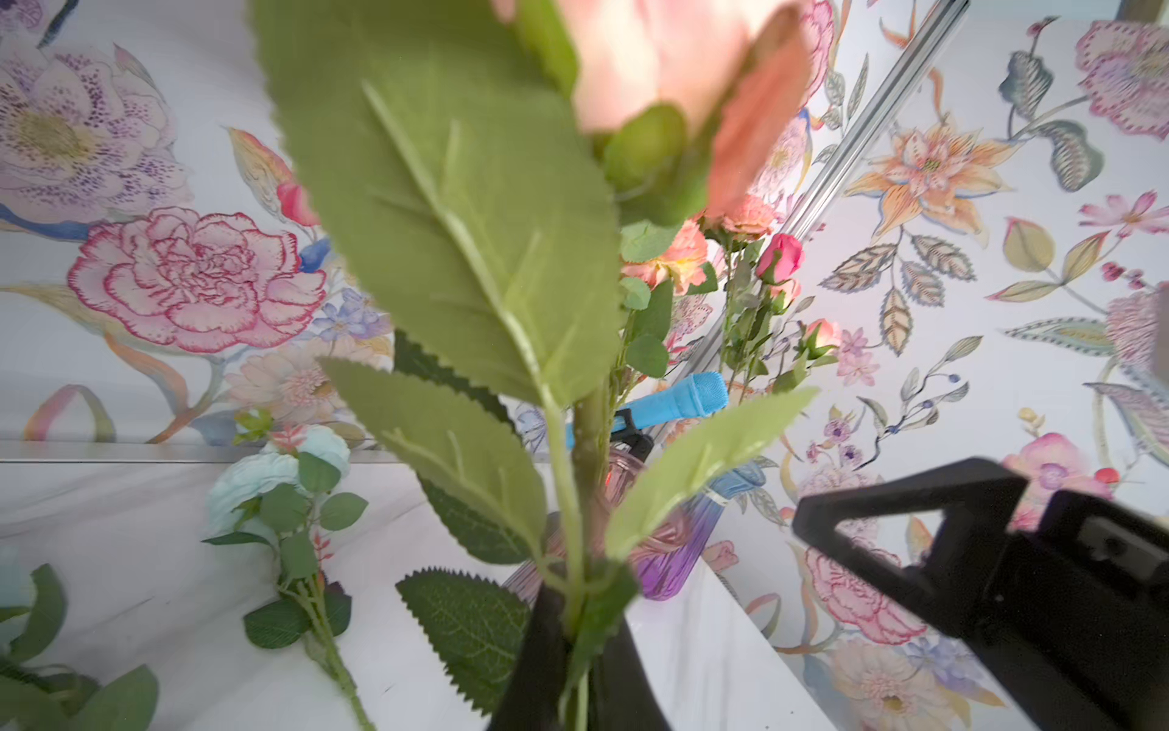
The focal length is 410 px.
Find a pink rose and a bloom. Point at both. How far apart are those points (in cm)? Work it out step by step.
Pink rose: pixel (201, 282), depth ≈ 34.6 cm
Bloom: pixel (119, 130), depth ≈ 27.8 cm
Gap in the image plane ≈ 8.6 cm
Depth gap = 34.6 - 27.8 = 6.8 cm
Distance = √(gap in the image plane² + depth gap²) = √(8.6² + 6.8²) = 11.0 cm
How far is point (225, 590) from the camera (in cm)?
31.2
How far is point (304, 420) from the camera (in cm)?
45.8
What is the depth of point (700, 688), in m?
0.49
